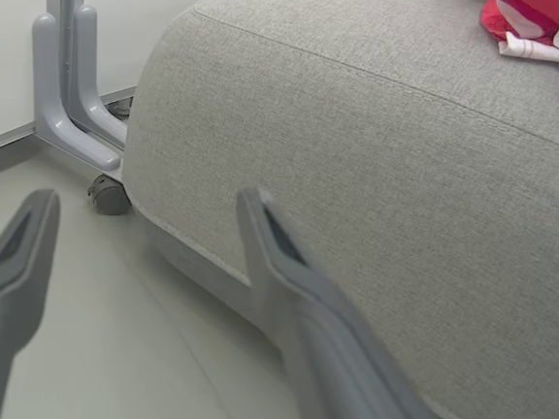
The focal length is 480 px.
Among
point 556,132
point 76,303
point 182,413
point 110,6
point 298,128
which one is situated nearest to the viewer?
point 556,132

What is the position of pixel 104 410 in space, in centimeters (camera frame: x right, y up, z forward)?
(-16.6, -19.5, 44.4)

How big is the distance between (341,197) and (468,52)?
13.7 centimetres

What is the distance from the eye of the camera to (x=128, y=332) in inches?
20.42

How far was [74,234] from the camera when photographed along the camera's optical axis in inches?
23.75

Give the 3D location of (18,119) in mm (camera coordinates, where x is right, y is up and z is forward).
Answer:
(-371, 128, 614)

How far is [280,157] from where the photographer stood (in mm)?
384

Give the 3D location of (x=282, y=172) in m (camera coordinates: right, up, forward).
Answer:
(0.002, 0.030, 0.388)

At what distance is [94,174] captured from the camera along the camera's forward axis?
0.712m

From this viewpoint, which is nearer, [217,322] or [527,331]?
[527,331]

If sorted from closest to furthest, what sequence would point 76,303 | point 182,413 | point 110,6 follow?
point 182,413
point 76,303
point 110,6

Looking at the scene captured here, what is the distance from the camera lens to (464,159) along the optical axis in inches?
13.15

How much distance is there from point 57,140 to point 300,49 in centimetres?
43.5

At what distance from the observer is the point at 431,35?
15.05 inches

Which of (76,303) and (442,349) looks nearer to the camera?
(442,349)

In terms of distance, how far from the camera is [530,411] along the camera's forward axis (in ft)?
1.210

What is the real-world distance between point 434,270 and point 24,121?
0.566 m

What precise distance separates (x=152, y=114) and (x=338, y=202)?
19.6 centimetres

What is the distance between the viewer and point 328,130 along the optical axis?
36.3 cm

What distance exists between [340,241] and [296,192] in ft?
0.161

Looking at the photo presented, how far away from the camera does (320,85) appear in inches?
14.30

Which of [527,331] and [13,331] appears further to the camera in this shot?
[527,331]

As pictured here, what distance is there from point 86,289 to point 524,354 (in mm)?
426
